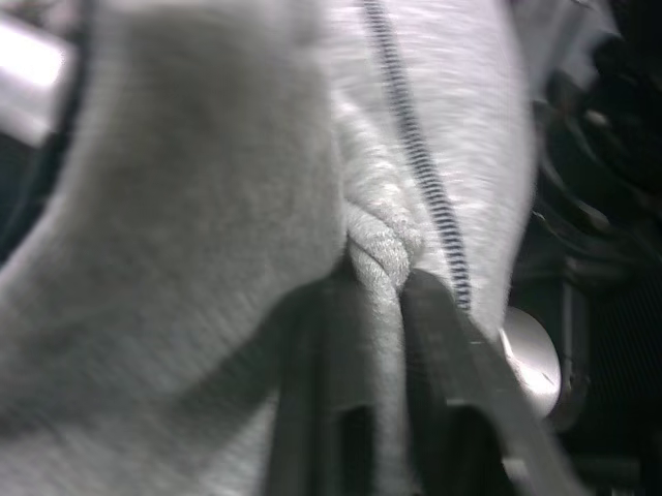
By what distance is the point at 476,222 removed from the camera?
0.369ft

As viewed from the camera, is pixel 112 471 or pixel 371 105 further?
pixel 371 105

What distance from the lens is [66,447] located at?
66 mm

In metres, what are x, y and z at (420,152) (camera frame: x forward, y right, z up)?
(0.114, 0.025, 0.027)

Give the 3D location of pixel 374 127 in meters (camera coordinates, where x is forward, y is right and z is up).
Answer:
(0.111, 0.012, 0.033)

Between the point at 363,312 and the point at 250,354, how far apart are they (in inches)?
0.83

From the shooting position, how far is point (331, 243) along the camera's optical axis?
0.266 ft

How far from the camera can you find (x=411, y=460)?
0.07m

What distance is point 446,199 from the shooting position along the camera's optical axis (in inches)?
4.31

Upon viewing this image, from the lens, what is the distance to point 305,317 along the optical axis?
71 millimetres

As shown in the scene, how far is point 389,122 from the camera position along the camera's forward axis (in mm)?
115

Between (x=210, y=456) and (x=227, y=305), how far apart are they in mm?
27

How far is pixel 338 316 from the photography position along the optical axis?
0.07m

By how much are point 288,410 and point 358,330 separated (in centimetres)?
1.8

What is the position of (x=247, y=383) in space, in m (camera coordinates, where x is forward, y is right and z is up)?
(0.072, -0.015, -0.024)

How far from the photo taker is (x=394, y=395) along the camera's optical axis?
2.76 inches

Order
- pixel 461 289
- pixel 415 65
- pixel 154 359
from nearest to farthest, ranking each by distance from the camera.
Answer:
pixel 154 359, pixel 461 289, pixel 415 65

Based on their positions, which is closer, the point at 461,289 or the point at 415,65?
the point at 461,289

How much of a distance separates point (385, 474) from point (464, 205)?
0.07 meters

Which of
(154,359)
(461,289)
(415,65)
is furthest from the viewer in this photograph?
(415,65)

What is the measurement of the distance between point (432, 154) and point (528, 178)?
1.67 inches

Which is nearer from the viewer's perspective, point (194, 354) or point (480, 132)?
point (194, 354)

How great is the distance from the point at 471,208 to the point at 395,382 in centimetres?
6.1
